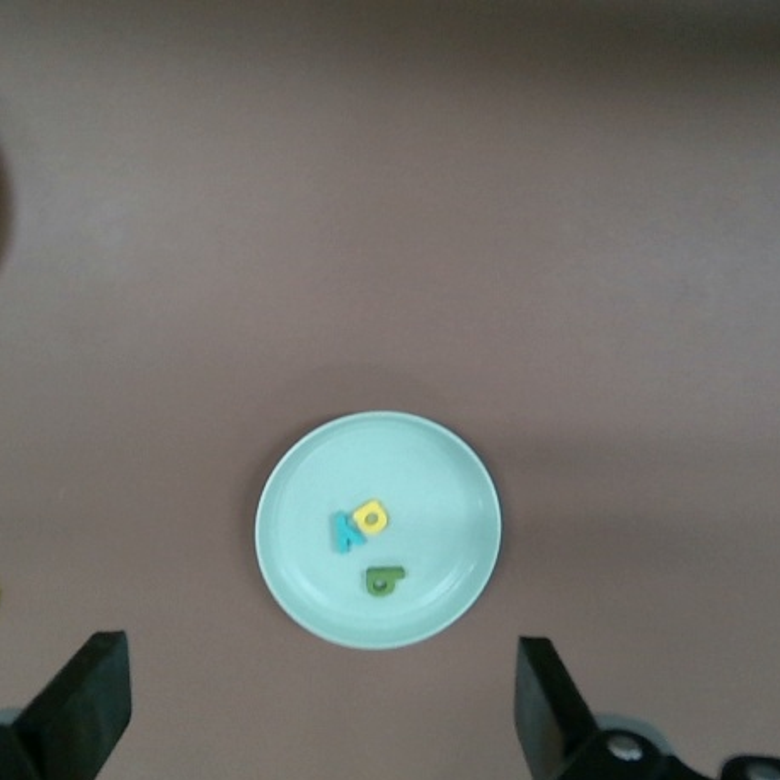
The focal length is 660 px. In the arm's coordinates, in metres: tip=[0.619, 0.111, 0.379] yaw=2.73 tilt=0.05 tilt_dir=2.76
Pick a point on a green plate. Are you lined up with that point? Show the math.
Green plate: at (300, 511)
Going straight down, the gripper lands at: (332, 433)
Gap right in the picture ≈ -0.027 m
Gap up in the picture ≈ -0.065 m
Picture right, in the arm's axes = (cos(yaw), sin(yaw)) = (cos(2.73), sin(2.73)) = (-0.916, 0.400)
Picture up, in the arm's axes = (-sin(yaw), cos(yaw)) = (-0.400, -0.916)
Move = gap right × picture right + gap up × picture up = -0.027 × (-0.916, 0.400) + (-0.065) × (-0.400, -0.916) = (0.051, 0.049) m
New position = tip + move = (0.619, 0.111) + (0.051, 0.049) = (0.670, 0.160) m
Length of the move = √(0.051² + 0.049²) = 0.071 m
Lined up (within 0.02 m)? 0.071 ≥ 0.02, so no
